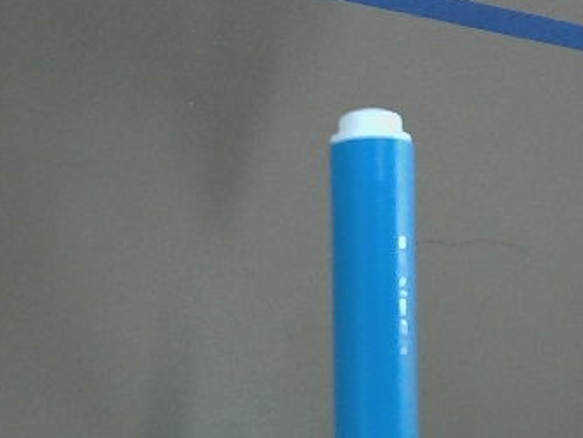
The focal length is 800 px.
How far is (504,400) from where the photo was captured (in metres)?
0.352

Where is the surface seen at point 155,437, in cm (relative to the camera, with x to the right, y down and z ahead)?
(-5.5, 8.9, 32.7)

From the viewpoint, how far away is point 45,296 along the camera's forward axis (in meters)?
0.311

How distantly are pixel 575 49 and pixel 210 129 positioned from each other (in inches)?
6.09

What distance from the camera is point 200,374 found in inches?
12.85

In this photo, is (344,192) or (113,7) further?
(113,7)

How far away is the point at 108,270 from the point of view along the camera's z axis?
0.313 meters

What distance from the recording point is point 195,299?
1.052 ft

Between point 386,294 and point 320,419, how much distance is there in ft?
0.701

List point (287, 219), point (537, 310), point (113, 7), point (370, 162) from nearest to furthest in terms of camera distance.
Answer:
point (370, 162) → point (113, 7) → point (287, 219) → point (537, 310)

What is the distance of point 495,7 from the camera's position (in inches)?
12.64

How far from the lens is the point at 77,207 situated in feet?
1.008

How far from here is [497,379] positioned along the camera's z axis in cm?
35.0

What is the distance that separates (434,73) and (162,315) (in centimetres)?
14.6

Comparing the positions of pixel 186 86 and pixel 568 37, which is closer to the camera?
pixel 186 86

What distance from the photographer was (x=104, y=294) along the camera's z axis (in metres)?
0.314

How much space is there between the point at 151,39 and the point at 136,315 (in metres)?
0.107

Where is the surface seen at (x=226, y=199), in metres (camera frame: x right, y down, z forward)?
(-0.026, -0.008, 0.316)

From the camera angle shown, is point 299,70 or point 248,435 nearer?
point 299,70

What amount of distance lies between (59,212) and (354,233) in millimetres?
194

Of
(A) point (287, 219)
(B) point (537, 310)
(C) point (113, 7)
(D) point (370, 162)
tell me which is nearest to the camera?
(D) point (370, 162)

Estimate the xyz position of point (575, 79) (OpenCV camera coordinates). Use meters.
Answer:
(0.119, -0.058, 0.332)

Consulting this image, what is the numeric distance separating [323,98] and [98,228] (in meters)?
0.101
